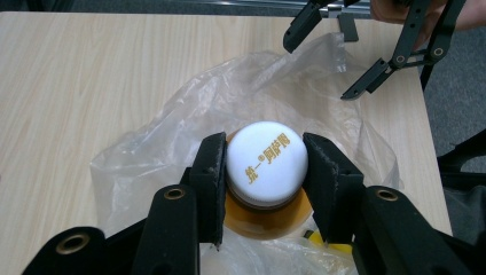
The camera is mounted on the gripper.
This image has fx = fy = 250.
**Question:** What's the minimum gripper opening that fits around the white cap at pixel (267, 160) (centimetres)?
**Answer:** About 2.9 cm.

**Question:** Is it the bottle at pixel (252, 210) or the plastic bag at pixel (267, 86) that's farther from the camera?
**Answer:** The plastic bag.

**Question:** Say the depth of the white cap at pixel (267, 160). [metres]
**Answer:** About 0.090 m.

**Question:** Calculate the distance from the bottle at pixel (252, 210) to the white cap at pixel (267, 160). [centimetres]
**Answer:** About 2.4 cm.

